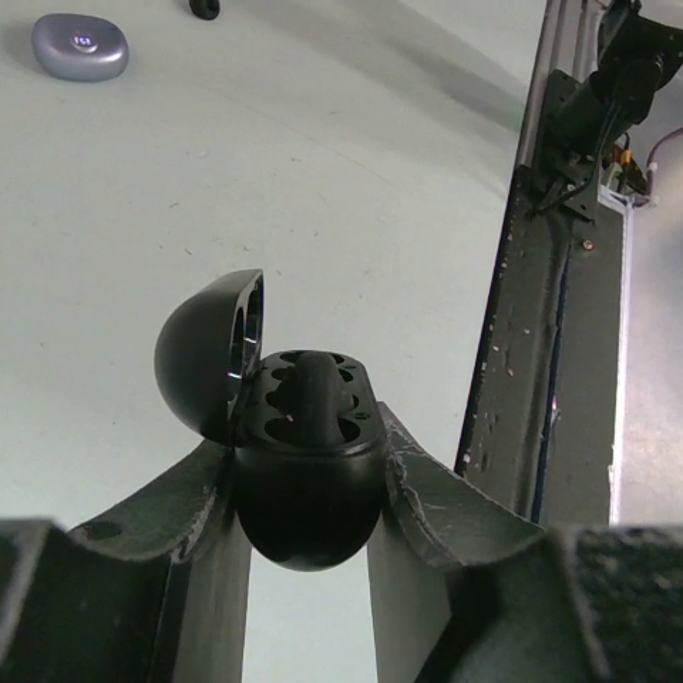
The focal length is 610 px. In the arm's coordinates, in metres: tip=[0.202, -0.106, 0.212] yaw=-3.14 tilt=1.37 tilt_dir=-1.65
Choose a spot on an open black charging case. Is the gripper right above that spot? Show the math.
Open black charging case: at (305, 413)
Where the gripper would land: (315, 420)
Gap right in the picture ≈ -0.016 m
Gap up in the picture ≈ -0.016 m
Picture right, in the arm's axes = (cos(yaw), sin(yaw)) = (cos(-3.14), sin(-3.14)) = (-1.000, -0.002)
Picture up, in the arm's axes = (-sin(yaw), cos(yaw)) = (0.002, -1.000)
Move = gap right × picture right + gap up × picture up = -0.016 × (-1.000, -0.002) + (-0.016) × (0.002, -1.000) = (0.016, 0.016) m
Target = tip + move = (0.202, -0.106) + (0.016, 0.016) = (0.218, -0.090) m
Distance to move = √(0.016² + 0.016²) = 0.023 m
Lined up (within 0.02 m)? 0.023 ≥ 0.02, so no
